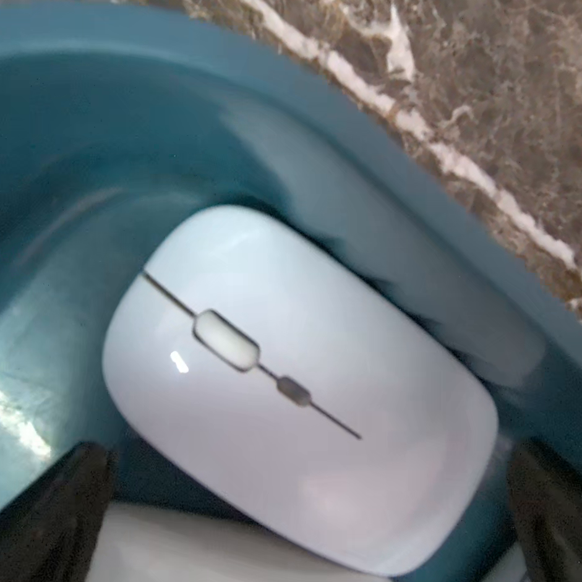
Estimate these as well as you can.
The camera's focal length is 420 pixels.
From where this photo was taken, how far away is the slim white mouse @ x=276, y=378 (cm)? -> 9.3 centimeters
